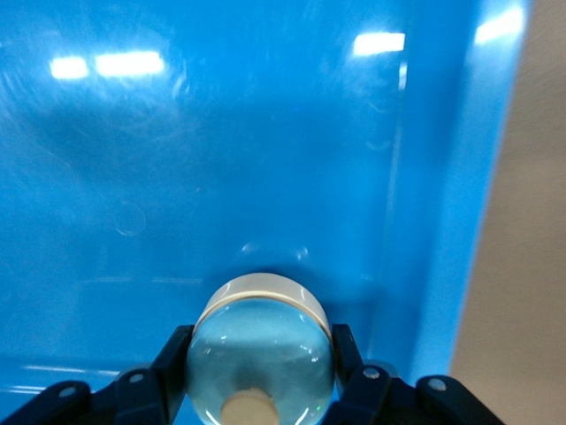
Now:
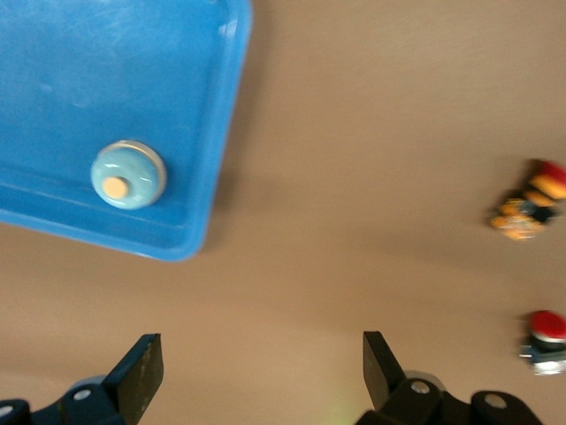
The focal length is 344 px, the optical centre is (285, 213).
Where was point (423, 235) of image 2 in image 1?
out of view
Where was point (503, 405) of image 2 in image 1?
on the gripper
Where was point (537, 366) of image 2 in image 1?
out of view
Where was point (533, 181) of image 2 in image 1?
out of view
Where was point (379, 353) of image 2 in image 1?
on the gripper
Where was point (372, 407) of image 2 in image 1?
on the gripper
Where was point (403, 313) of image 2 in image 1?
out of view
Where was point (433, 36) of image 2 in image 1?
out of view
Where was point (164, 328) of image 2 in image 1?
out of view
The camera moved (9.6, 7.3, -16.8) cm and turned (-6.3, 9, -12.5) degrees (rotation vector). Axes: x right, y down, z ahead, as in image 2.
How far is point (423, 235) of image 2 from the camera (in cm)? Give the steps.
In image 1: out of view, so can't triangulate
Estimated depth ≈ 36.9 cm
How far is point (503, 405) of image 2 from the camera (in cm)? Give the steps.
In image 1: it moves with the camera, so can't triangulate
Estimated depth ≈ 9.3 cm
